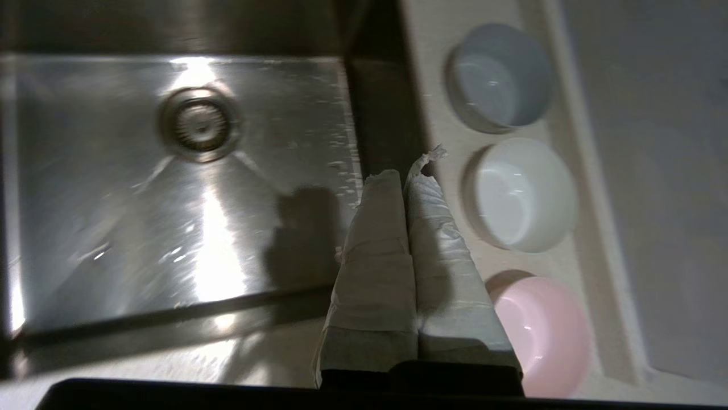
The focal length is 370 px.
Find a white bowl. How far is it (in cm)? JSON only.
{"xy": [521, 195], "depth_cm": 41.5}
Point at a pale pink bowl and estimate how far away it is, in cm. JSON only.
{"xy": [539, 312], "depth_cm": 38.9}
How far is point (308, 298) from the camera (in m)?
0.525
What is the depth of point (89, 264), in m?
0.481
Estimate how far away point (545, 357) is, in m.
0.383
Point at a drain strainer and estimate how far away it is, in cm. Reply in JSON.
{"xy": [198, 114], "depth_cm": 56.1}
